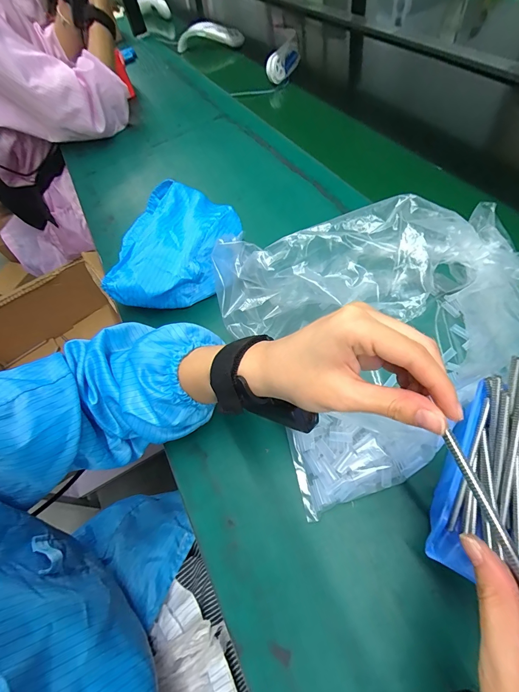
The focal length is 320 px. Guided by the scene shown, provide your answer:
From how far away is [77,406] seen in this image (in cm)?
26.3

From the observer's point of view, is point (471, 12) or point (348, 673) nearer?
point (348, 673)

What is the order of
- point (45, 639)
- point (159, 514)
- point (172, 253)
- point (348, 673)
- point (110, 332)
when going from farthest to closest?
point (159, 514), point (172, 253), point (110, 332), point (348, 673), point (45, 639)

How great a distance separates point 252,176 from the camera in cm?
54.5

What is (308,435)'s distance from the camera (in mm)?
295

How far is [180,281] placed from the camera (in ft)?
1.279

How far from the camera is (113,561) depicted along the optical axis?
1.229ft

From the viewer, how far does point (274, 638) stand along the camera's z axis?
24.0cm

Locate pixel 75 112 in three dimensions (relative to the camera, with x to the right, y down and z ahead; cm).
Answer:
(-37.1, -47.1, 65.1)

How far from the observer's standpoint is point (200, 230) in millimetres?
388

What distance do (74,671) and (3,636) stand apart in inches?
1.97

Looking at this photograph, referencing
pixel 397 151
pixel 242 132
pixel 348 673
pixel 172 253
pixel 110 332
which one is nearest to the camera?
pixel 348 673

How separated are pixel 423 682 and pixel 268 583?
117 millimetres

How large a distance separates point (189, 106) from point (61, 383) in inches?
28.42

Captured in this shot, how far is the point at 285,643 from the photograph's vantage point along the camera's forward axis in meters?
0.238

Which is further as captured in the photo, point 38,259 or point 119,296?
point 38,259

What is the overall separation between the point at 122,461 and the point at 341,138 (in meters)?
0.946

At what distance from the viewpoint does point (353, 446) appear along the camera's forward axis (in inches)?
10.80

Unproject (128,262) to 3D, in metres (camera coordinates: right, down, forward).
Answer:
(-0.166, -0.105, 0.408)

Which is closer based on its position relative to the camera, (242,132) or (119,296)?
(119,296)

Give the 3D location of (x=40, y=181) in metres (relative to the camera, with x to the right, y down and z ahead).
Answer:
(-0.553, -0.415, 0.816)

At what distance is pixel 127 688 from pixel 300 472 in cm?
17.9

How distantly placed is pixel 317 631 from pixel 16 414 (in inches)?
10.71
